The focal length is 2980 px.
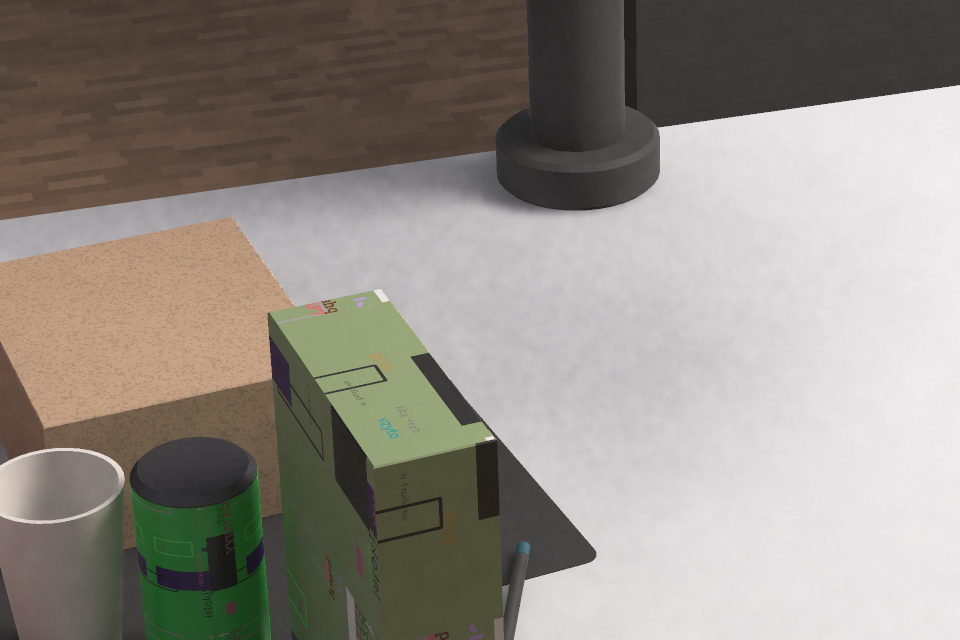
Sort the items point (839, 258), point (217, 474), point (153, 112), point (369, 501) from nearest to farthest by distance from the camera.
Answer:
1. point (369, 501)
2. point (217, 474)
3. point (839, 258)
4. point (153, 112)

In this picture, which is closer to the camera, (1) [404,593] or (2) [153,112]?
(1) [404,593]

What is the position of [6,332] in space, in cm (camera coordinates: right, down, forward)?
(-27.6, 0.7, 173.6)

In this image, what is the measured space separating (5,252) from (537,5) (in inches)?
15.67

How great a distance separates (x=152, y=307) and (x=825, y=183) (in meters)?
0.546

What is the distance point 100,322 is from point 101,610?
0.757 ft

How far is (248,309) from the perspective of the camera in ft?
5.745

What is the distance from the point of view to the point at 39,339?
172.7 centimetres

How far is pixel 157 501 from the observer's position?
4.976 feet

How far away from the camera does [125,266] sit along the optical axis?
1.804 meters

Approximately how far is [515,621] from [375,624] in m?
0.208

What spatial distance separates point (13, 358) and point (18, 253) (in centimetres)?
32.5

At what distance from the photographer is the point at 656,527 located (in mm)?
1699

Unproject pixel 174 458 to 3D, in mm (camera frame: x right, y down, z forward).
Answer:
(-159, 72, 1547)

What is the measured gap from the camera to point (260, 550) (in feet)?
5.105

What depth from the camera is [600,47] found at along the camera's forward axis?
79.49 inches

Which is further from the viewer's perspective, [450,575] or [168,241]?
[168,241]

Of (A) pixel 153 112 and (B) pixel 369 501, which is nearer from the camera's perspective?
(B) pixel 369 501

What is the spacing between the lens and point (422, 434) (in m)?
1.385

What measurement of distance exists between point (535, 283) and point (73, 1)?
2125 millimetres

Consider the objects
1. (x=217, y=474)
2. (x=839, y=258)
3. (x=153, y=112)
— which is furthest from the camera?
(x=153, y=112)

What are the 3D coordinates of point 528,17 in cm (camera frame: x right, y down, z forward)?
(3.3, -20.6, 203.0)

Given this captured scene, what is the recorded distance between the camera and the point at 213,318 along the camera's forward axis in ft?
5.718
